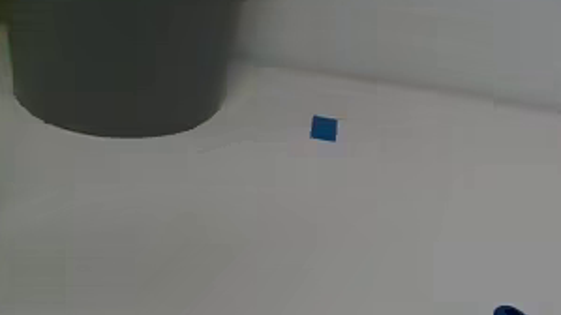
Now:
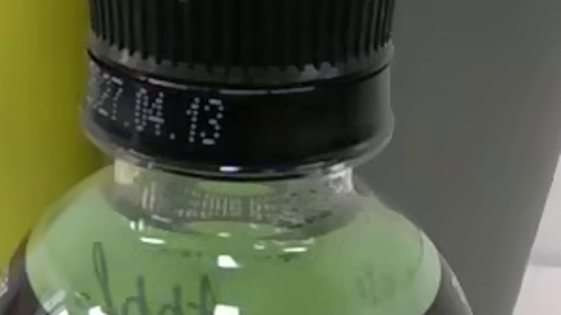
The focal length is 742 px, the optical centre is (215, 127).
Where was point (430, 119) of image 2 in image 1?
out of view
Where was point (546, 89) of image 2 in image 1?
out of view
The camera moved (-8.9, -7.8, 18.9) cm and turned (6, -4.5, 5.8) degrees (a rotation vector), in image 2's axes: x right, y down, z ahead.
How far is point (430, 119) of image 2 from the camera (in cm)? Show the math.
In image 1: out of view, so can't triangulate
Estimated depth ≈ 23.8 cm
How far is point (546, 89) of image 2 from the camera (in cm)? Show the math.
In image 1: out of view, so can't triangulate
Estimated depth ≈ 25.0 cm
